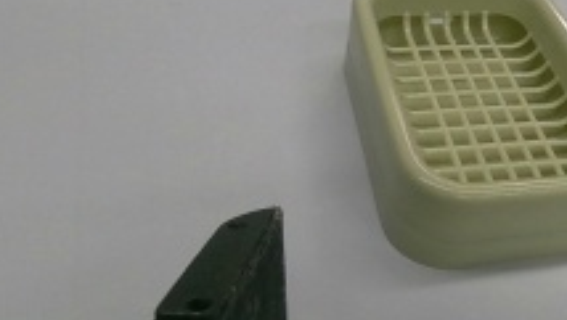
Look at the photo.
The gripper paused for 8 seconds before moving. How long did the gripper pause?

It paused for 8 seconds.

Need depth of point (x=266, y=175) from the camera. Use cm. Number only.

21.3

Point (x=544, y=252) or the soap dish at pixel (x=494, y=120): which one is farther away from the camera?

soap dish at pixel (x=494, y=120)

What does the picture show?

A pale green plastic soap dish with a grid insert sits on a plain light surface, with a dark gripper finger at the bottom edge.

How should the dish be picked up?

Grip it by the rim.

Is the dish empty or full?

The dish is empty.

